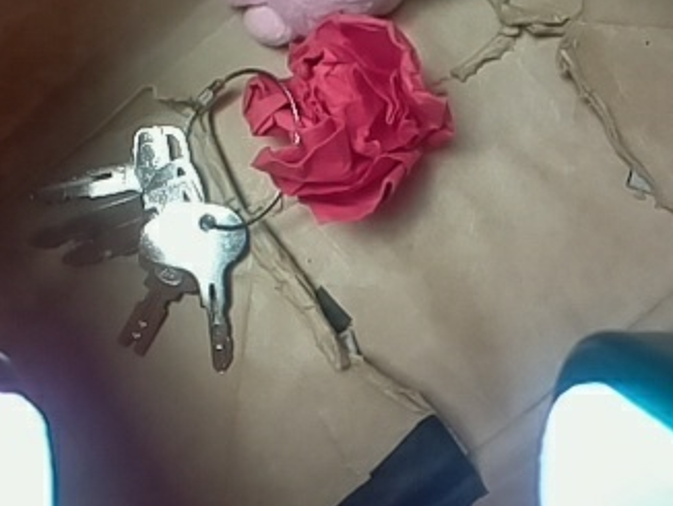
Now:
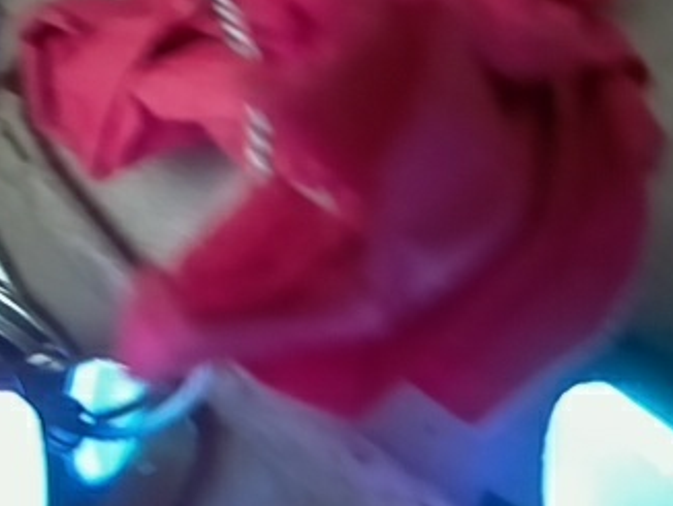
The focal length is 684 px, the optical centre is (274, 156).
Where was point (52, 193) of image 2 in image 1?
[210, 144]
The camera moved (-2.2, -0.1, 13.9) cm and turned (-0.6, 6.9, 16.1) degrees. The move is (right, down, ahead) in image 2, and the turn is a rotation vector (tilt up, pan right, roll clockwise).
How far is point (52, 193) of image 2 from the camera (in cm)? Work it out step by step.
Match in image 1: (210, 144)
Lens distortion: small
With the camera's turn undone = (210, 144) rotated by (0.6, -6.9, -16.1) degrees = (125, 167)
Parallax in x = 125 - 52 = 73 px
Pixels from centre = 125 - 274 = -149 px
Depth = (focal length × move right - pixels from centre × move ahead) / parallax = (684 × (-2.2) - (-149) × 13.9) / 73 = (-1504.8 - (-2071.1)) / 73 = 566.3 / 73 = 7.8 cm
